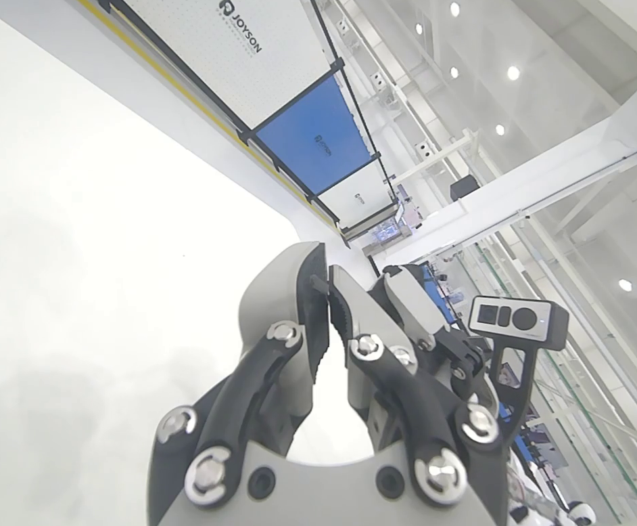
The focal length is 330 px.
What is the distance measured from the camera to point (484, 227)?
310.4cm

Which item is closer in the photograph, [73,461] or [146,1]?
[73,461]

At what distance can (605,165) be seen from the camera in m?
2.455

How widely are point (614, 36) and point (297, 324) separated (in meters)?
3.989

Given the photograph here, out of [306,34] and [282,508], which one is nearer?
[282,508]

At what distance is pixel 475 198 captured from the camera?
318.5 centimetres

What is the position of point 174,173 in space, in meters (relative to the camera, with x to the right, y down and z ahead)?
(-0.198, -0.122, 0.428)

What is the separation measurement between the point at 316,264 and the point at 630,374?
218.70 inches

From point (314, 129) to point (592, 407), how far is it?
17.671 ft

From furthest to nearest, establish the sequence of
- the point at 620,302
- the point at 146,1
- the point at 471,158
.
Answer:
the point at 471,158
the point at 620,302
the point at 146,1

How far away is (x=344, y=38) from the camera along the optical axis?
16.014 feet

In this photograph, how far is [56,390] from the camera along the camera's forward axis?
0.189 metres

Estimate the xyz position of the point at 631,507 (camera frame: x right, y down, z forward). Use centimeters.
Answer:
(418.1, 325.2, 374.2)

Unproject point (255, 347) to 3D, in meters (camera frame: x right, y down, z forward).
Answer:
(-0.018, 0.025, 0.092)

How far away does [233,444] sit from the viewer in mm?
66

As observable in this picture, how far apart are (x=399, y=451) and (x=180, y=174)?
45.8cm

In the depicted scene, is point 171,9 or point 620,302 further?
point 620,302

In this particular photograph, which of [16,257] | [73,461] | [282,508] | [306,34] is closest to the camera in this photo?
[282,508]

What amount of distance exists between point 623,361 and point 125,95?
18.747 ft

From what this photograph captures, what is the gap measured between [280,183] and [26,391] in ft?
9.403

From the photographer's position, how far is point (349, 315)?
0.348ft

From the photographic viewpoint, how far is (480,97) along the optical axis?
4.277 metres

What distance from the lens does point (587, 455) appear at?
165.44 inches
